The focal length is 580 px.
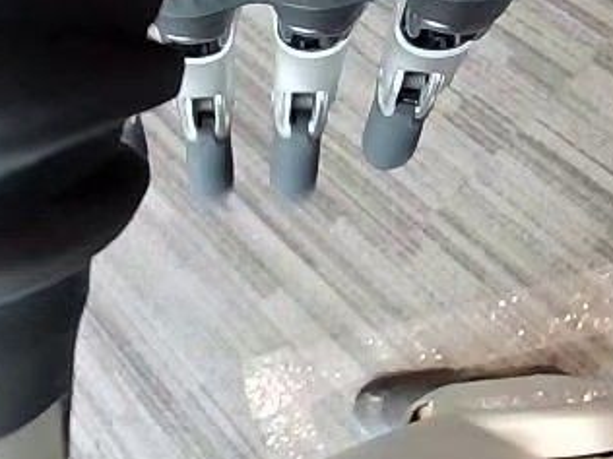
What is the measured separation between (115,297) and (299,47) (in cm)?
56.5

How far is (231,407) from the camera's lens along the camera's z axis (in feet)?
1.994

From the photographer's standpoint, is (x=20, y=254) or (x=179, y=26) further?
(x=179, y=26)

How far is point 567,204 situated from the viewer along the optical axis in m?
0.556

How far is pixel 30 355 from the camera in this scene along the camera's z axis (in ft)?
0.203

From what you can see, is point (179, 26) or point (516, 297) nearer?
point (179, 26)

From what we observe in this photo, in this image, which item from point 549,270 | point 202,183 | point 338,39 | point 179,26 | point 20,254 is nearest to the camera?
point 20,254

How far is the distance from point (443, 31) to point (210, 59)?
2.19 inches

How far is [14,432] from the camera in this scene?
0.065 meters

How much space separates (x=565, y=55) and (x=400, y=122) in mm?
470

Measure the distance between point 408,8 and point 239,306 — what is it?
1.691 ft

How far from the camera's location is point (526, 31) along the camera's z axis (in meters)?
0.584

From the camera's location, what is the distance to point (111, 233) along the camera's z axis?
6.4cm

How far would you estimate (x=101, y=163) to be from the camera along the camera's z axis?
0.061 m

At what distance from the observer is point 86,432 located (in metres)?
0.643

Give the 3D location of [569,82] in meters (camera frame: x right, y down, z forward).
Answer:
(0.238, -0.136, 0.569)

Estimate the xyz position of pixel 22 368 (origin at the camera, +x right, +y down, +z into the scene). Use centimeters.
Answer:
(-3.1, 1.6, 6.1)

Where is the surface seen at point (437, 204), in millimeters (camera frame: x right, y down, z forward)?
(124, -25, 583)

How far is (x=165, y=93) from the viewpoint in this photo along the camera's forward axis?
0.210 feet

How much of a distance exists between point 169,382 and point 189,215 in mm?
184

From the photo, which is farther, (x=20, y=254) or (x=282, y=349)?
(x=282, y=349)

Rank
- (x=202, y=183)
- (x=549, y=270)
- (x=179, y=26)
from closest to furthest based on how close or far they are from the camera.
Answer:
(x=179, y=26)
(x=202, y=183)
(x=549, y=270)
